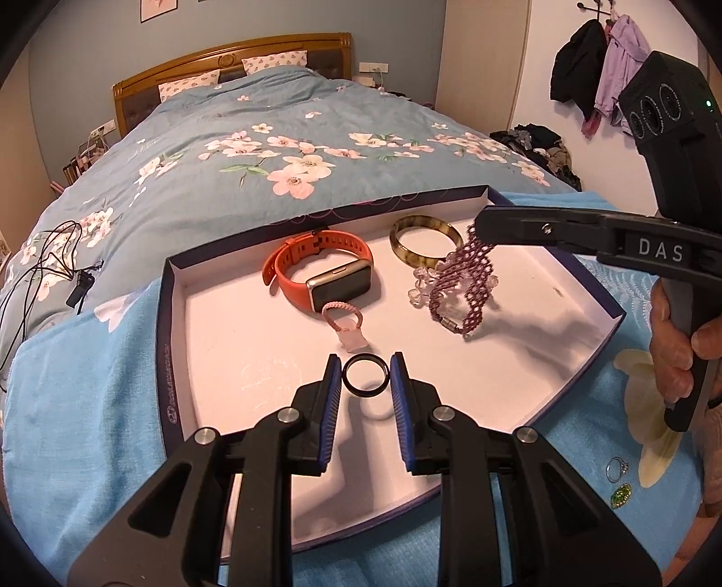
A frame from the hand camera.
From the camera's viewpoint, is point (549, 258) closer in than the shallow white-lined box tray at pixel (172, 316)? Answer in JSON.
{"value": false}
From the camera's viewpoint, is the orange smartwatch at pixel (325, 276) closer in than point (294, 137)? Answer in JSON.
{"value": true}
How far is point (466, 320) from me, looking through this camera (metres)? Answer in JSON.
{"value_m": 0.165}
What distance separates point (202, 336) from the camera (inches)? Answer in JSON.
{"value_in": 6.2}
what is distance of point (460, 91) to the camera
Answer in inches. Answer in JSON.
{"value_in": 70.1}
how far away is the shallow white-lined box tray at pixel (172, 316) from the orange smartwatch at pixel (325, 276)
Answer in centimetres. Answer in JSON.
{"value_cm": 10.4}
